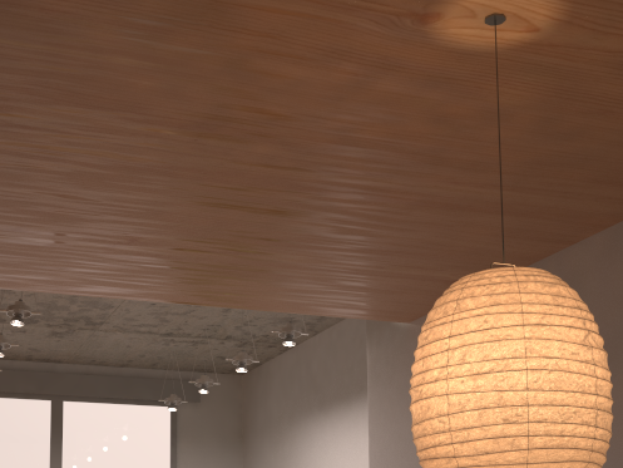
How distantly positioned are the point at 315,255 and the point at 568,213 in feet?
3.09

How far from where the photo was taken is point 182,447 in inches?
363

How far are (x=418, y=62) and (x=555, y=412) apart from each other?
3.31 ft

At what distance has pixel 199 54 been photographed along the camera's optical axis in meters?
2.71

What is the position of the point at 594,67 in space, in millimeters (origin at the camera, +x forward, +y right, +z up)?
(2832, 678, 389)

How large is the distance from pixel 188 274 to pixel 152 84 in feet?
5.51

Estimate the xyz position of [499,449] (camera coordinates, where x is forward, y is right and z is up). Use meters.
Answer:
(2.12, 0.36, -0.41)

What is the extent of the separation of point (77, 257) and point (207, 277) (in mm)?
560

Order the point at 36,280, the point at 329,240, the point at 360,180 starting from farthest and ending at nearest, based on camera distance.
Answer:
the point at 36,280, the point at 329,240, the point at 360,180

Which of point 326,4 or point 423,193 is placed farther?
point 423,193

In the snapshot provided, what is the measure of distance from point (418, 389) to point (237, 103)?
3.39 ft

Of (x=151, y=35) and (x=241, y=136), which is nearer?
(x=151, y=35)

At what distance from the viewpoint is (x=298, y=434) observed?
8278mm

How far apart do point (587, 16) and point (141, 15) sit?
0.98m

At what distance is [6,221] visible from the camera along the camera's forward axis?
3.79 meters

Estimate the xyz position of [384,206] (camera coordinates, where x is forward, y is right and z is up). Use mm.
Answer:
(3738, 237, 86)

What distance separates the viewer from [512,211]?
12.5 feet

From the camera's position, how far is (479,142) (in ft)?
10.7

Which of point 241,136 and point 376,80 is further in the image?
point 241,136

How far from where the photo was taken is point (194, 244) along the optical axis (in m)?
4.07

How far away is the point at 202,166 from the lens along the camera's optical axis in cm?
337

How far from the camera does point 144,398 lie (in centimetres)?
916

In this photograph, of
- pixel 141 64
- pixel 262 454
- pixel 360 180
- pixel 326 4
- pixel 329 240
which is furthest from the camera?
pixel 262 454
